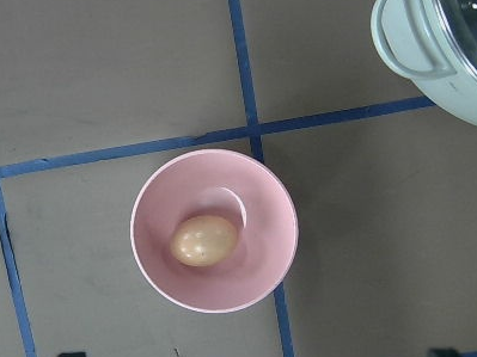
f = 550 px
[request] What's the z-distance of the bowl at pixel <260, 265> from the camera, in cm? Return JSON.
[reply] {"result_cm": 47.2}
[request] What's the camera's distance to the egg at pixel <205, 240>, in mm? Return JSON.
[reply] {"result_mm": 463}
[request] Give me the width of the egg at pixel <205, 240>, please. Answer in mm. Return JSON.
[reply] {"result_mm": 58}
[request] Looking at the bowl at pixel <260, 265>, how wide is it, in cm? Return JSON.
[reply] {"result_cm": 13.5}
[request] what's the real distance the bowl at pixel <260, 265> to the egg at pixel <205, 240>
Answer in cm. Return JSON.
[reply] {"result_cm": 5.3}
